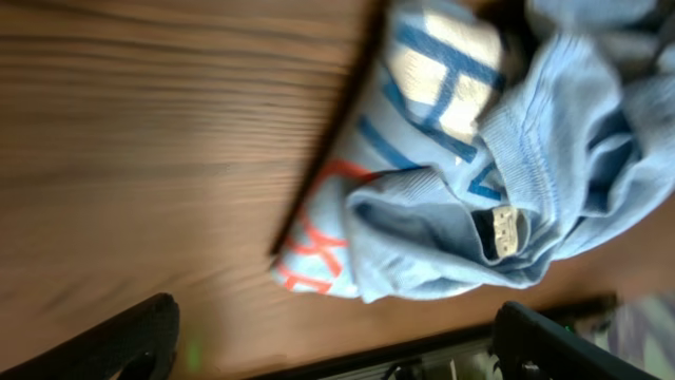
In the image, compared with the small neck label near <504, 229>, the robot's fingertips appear lower.
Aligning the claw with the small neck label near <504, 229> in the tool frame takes 8.8 cm to the right and 2.5 cm down.
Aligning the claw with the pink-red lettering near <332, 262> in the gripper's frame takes 0.3 cm to the left and 6.2 cm down.
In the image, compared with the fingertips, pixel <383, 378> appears lower.
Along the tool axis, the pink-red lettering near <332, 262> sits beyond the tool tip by 10.2 cm.
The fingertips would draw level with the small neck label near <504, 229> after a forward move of 8.2 cm.
